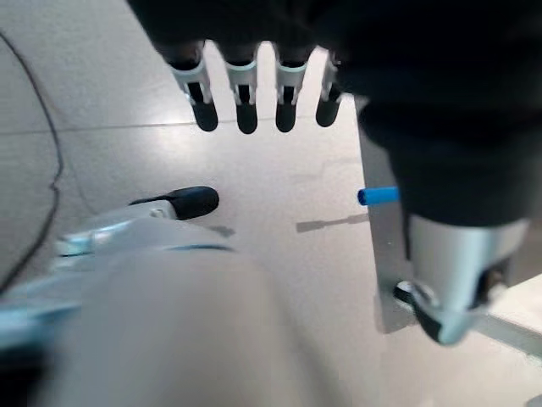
the point at (x=219, y=299) or the point at (x=200, y=150) farther away	The point at (x=200, y=150)
the point at (x=509, y=96) camera range	0.06 m
point-to-point distance the point at (x=137, y=262)–the point at (x=509, y=96)	0.17 m
Distance (the point at (x=99, y=22), the point at (x=103, y=252))	0.60 m
direct distance the point at (x=219, y=299)–the point at (x=200, y=150)	0.54 m
depth to the point at (x=345, y=133)	0.77 m
the point at (x=99, y=22) depth value	0.54 m
